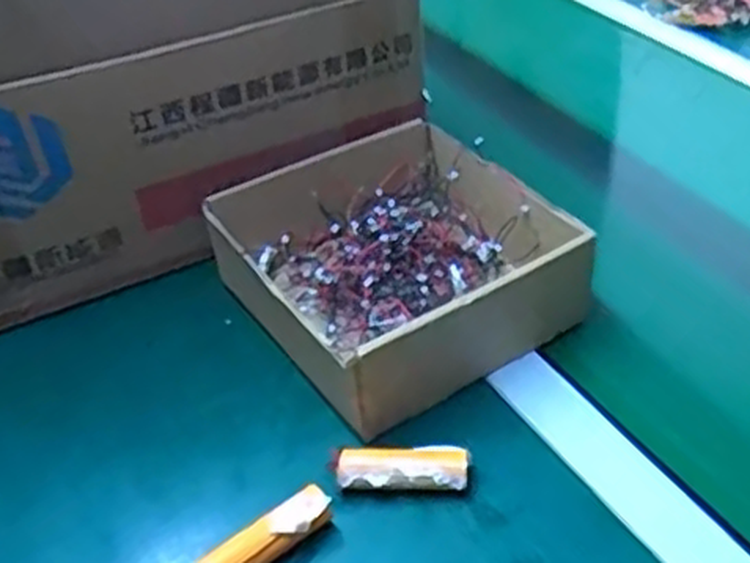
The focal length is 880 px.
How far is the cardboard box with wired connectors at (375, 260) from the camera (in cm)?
59.2
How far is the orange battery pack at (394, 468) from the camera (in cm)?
48.2
